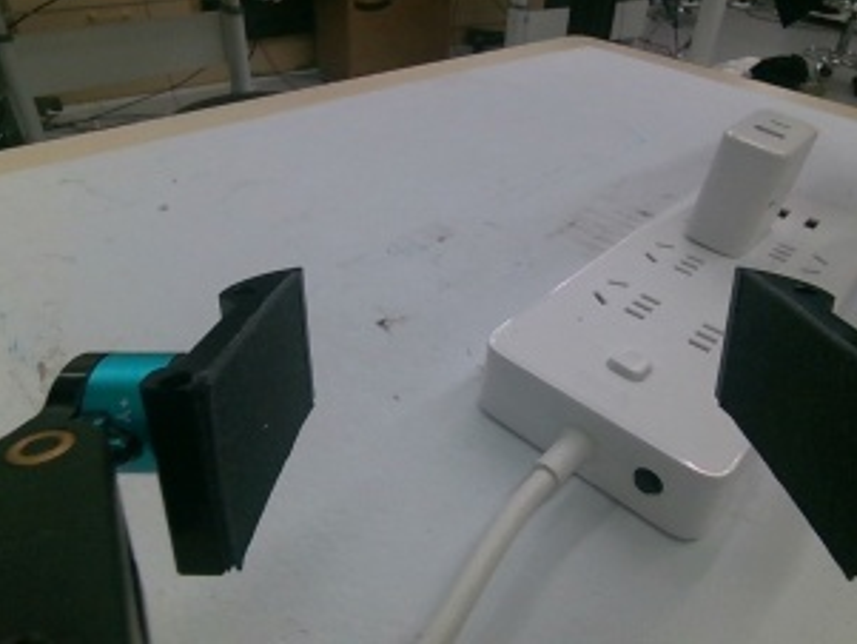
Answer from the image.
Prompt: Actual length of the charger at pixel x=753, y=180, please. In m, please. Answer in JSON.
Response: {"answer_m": 0.063}

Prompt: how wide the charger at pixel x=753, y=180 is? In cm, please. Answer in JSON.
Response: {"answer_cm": 3.1}

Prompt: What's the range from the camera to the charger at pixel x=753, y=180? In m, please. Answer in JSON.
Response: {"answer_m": 0.249}

